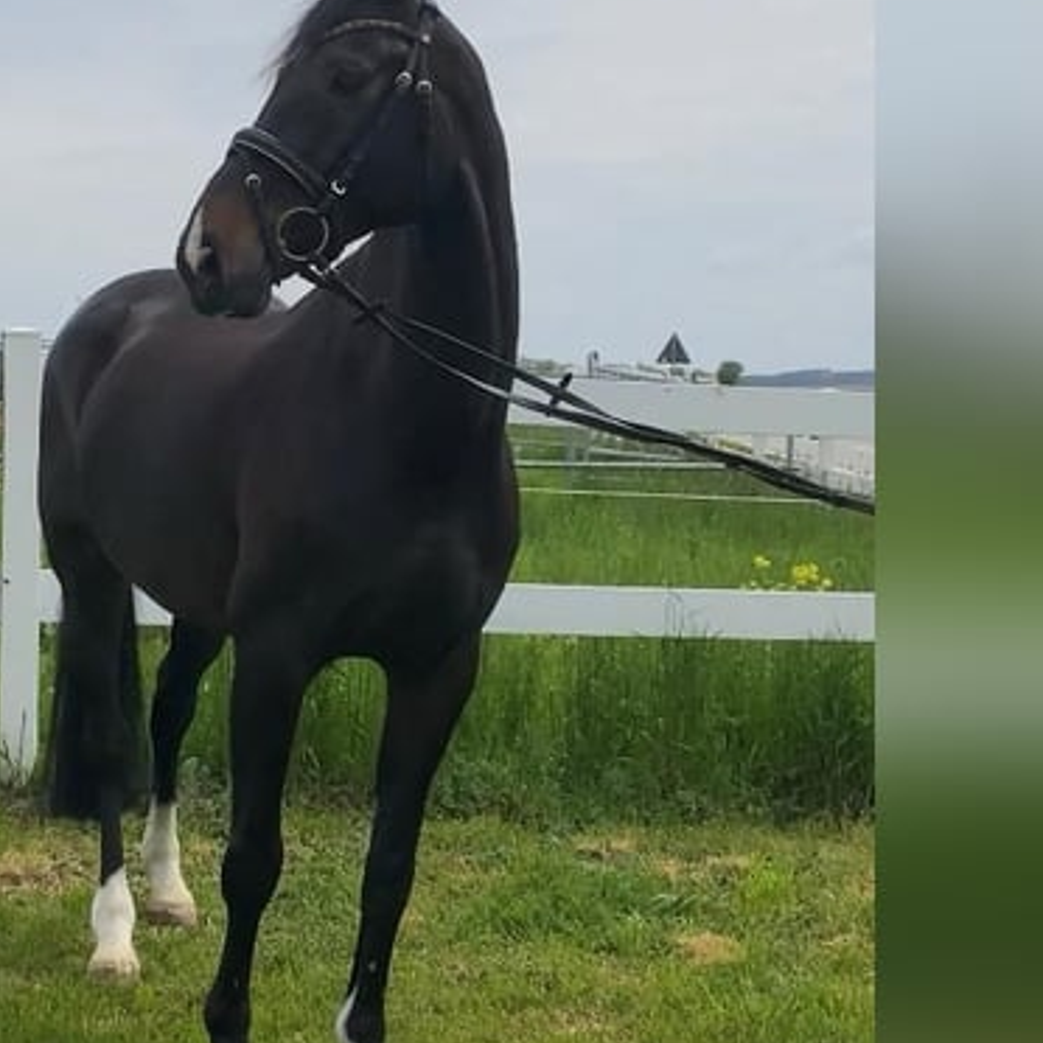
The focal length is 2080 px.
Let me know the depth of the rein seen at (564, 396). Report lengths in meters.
approximately 3.60m
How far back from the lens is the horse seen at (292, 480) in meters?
approximately 3.78m
